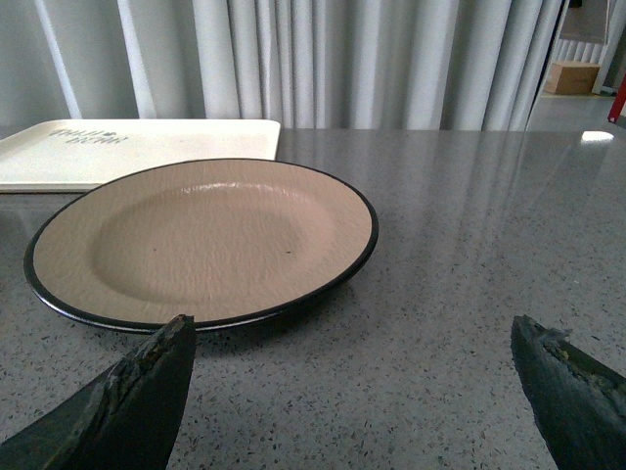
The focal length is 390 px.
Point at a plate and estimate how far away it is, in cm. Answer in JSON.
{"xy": [197, 236], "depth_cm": 29.6}
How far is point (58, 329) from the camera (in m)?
0.240
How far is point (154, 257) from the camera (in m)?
0.269
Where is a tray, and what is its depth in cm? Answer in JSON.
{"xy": [128, 151], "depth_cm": 54.1}
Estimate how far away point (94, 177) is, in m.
0.456
